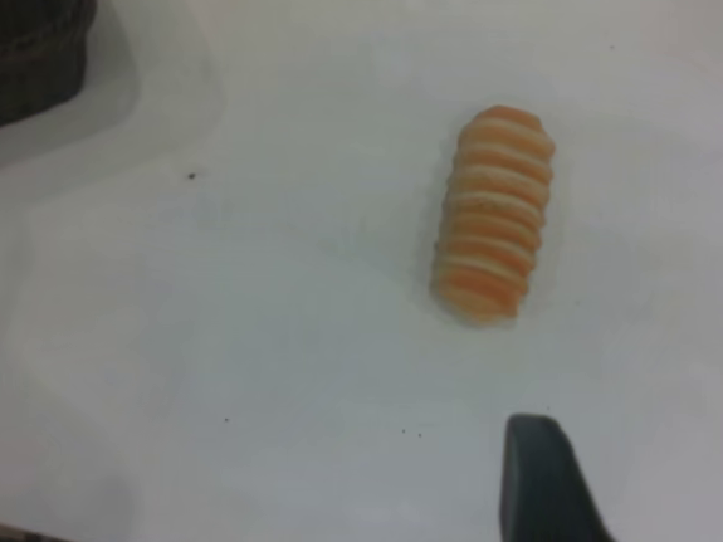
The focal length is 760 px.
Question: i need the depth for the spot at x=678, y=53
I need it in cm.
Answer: Approximately 57.5 centimeters.

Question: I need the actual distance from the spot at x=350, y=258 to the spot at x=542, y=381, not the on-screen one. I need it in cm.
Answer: Estimated: 14.8 centimeters.

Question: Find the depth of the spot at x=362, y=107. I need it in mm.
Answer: 561 millimeters or so.

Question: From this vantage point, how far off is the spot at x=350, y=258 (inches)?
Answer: Roughly 20.3 inches from the viewpoint.

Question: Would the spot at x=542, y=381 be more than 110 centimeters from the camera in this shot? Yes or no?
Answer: no

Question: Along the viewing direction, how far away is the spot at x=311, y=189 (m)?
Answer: Its depth is about 0.536 meters.

